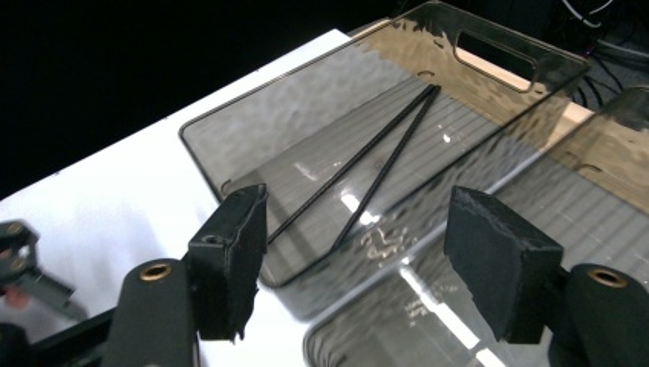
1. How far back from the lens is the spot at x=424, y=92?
33.6 cm
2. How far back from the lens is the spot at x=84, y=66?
42.4 cm
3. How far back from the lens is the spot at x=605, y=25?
129.0 cm
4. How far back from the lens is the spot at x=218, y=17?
51.0 cm
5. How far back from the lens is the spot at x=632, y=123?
22.3 cm
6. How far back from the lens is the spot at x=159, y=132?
37.8 cm
